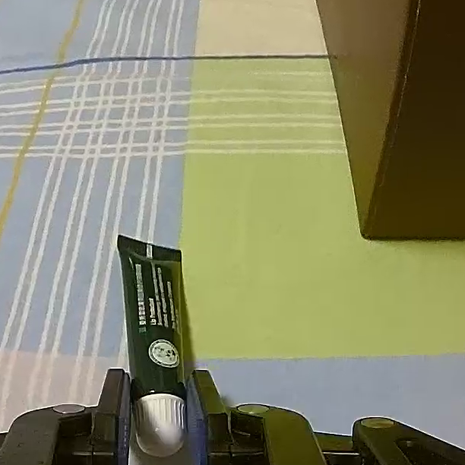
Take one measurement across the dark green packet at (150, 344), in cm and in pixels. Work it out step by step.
Real size ≈ 1.6 cm
Edge pixels: (127, 347), (184, 341)
Apparent size = √((184 − 127)² + (347 − 341)²) = 57 px
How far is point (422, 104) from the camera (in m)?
0.15
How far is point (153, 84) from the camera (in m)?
0.28
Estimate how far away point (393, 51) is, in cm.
14.8
